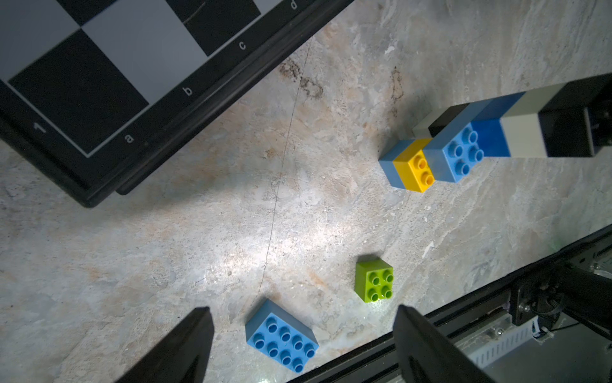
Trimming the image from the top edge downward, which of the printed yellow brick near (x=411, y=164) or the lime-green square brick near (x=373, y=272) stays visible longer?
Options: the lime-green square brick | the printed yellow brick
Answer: the lime-green square brick
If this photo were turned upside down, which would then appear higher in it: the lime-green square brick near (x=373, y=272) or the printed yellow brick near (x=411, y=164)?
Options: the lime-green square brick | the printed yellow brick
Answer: the lime-green square brick
